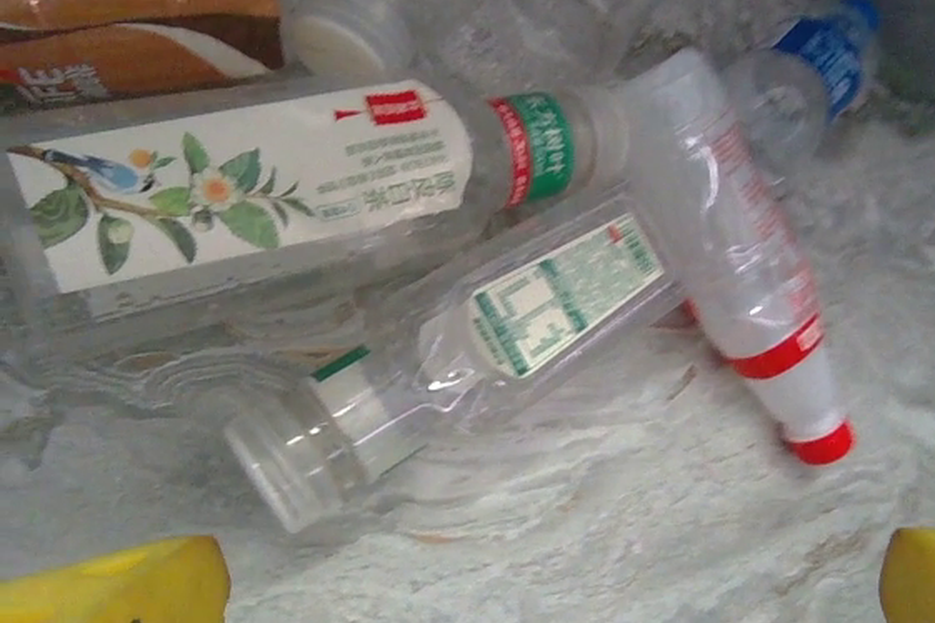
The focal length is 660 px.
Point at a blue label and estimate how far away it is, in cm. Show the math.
Location: (817, 40)
Edge pixels: (797, 23), (856, 96)
Size in the image = √((856 − 797)² + (96 − 23)²) = 94 px
Real size ≈ 4.6 cm
Distance = focal length × real size ÷ size in the image = 660 × 4.6 ÷ 94 = 32.3 cm
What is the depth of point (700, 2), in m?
0.36
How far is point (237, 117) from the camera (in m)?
0.18
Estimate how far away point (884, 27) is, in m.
0.39
